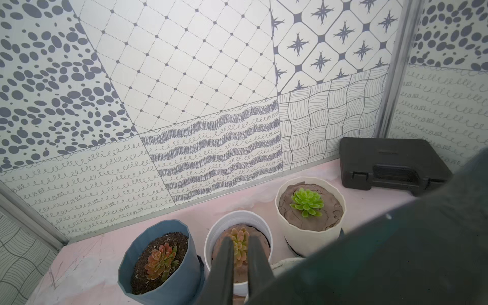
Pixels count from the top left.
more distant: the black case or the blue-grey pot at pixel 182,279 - the black case
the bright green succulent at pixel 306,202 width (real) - 6.0 cm
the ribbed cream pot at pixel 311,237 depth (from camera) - 30.9 cm
